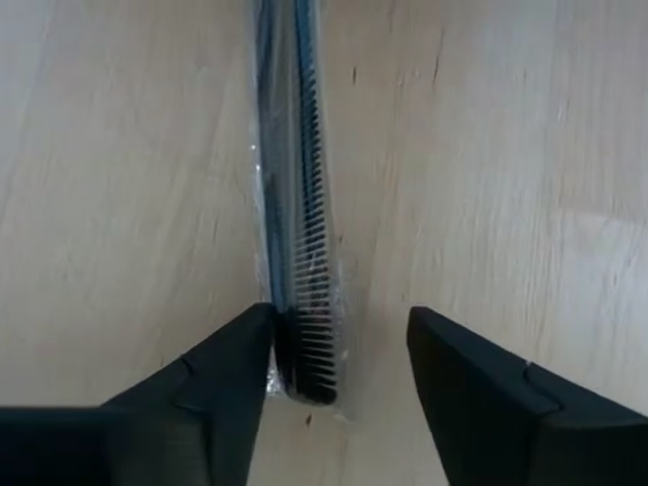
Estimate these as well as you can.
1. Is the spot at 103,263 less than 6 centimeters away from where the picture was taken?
no
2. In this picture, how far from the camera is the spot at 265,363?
approximately 9.3 centimeters
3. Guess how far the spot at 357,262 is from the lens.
approximately 11.7 centimeters
